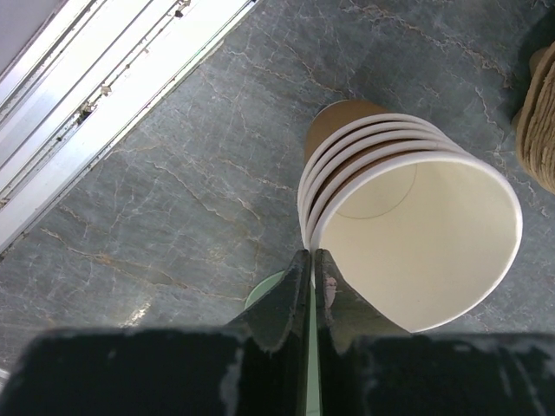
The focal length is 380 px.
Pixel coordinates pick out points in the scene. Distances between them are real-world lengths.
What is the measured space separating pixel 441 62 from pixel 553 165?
0.101 metres

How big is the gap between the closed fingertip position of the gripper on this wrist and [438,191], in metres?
0.085

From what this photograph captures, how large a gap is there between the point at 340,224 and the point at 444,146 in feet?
0.302

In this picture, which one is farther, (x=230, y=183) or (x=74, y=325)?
(x=74, y=325)

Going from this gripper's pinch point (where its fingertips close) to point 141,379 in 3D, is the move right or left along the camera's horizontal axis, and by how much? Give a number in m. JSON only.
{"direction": "left", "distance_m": 0.025}

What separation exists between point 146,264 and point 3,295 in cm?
12.3

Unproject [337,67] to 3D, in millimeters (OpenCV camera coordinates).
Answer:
(41, -95, 249)

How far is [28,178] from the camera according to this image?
12.03 inches

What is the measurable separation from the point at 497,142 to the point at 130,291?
331 mm

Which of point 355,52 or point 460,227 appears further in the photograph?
point 355,52

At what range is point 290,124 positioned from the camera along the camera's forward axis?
0.268 meters

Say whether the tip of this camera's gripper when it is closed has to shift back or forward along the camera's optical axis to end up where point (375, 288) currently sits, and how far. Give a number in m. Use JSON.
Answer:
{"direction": "forward", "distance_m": 0.033}

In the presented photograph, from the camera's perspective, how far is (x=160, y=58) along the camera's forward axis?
25.5cm

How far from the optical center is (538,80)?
8.21 inches

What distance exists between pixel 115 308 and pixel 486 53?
0.366 meters

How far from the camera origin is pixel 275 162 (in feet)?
0.929

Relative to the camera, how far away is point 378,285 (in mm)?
183

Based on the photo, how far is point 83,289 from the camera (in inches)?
13.31

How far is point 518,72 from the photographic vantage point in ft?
0.822

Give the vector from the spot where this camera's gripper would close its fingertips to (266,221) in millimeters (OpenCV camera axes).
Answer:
(-22, -8, 161)

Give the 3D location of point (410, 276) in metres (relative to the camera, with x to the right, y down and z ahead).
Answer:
(0.067, 0.035, 0.182)

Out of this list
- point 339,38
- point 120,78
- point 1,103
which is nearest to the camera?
point 339,38

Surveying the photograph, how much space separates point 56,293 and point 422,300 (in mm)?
309

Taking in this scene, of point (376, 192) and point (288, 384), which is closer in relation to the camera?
point (288, 384)

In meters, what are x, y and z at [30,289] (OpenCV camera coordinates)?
(-0.206, 0.069, 0.337)

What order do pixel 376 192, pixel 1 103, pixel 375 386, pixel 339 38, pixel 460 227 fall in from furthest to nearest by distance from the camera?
pixel 1 103 > pixel 339 38 > pixel 376 192 > pixel 460 227 > pixel 375 386

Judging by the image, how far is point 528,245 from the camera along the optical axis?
33.0 cm
